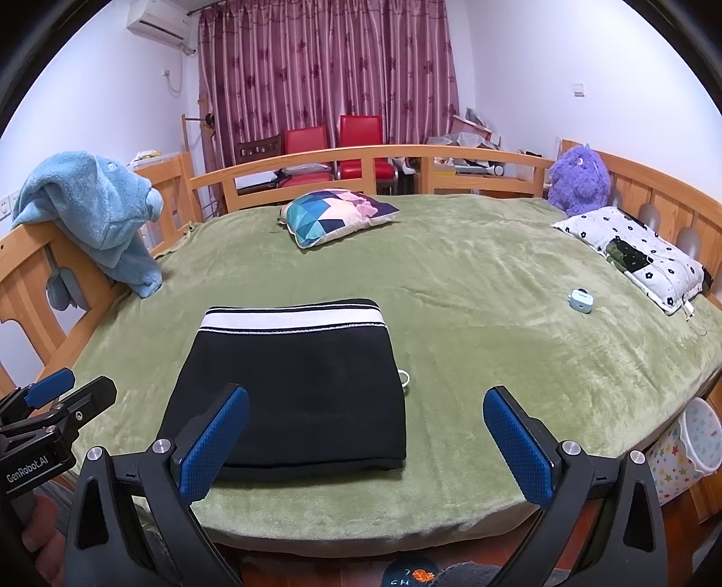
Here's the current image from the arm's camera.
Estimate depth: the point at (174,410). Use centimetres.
29.6 centimetres

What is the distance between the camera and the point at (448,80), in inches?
74.3 inches

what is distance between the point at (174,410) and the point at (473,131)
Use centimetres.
250.3 centimetres

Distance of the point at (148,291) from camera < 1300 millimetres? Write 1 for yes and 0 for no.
1

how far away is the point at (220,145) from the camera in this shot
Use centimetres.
202.1 centimetres

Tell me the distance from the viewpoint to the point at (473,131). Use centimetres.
184.8 centimetres

